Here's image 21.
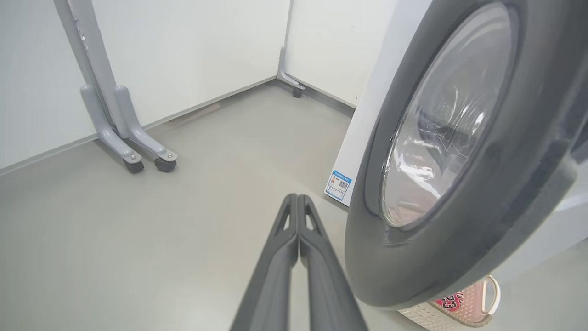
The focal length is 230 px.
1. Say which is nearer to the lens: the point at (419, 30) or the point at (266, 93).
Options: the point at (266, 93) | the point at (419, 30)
the point at (419, 30)
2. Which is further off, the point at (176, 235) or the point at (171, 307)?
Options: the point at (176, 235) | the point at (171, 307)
the point at (176, 235)
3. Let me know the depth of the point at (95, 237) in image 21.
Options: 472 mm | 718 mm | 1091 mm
472 mm
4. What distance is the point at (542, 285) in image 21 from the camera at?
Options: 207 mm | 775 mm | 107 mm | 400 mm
775 mm
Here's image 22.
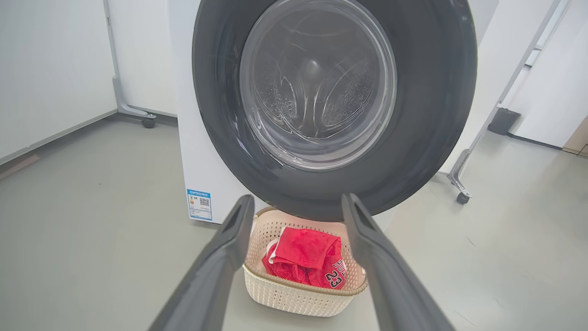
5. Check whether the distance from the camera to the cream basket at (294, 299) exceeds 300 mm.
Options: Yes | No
Yes
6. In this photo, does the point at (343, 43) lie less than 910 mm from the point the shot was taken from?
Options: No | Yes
Yes
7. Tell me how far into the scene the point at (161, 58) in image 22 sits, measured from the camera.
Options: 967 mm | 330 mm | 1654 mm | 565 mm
967 mm
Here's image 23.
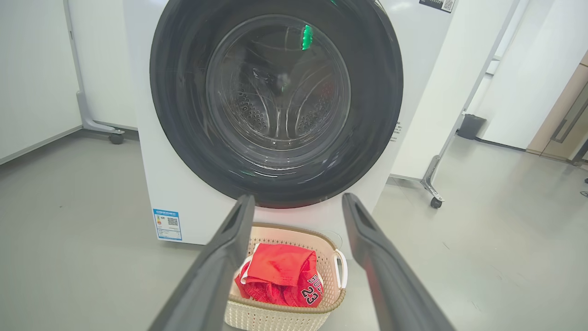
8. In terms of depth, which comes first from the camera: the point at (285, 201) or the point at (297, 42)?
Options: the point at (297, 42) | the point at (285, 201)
the point at (297, 42)
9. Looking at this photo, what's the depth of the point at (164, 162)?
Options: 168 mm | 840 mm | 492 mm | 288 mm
492 mm
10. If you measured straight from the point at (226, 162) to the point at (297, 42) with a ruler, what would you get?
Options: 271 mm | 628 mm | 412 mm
271 mm
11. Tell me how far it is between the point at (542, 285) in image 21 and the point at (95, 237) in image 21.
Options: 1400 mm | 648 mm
1400 mm
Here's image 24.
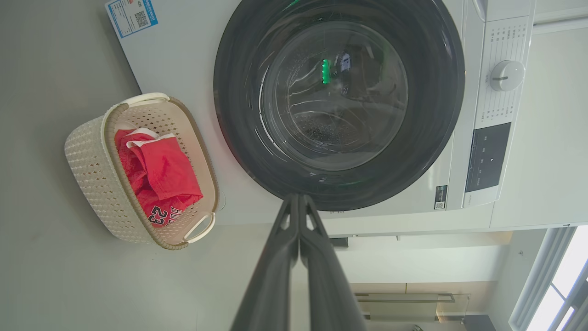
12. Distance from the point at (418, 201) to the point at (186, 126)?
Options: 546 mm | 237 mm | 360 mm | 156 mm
546 mm
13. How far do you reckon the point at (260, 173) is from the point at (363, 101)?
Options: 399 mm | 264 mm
264 mm
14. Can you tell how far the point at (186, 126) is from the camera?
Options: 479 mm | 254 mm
479 mm
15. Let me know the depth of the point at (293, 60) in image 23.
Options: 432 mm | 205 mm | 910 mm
432 mm
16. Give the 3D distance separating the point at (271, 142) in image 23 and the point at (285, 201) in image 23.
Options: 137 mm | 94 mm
137 mm
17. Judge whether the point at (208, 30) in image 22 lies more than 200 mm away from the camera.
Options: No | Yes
Yes
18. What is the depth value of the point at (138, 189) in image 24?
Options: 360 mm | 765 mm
360 mm
